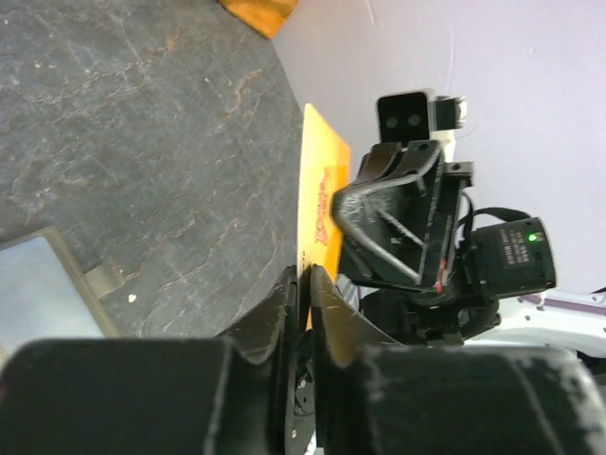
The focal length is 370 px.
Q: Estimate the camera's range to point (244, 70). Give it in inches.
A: About 21.3 inches
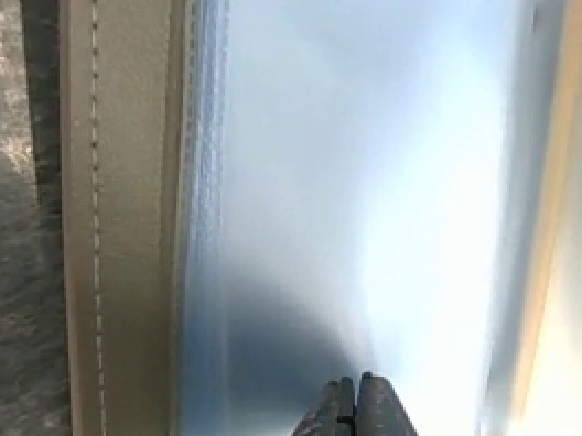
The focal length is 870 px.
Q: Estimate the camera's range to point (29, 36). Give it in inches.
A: About 4.4 inches
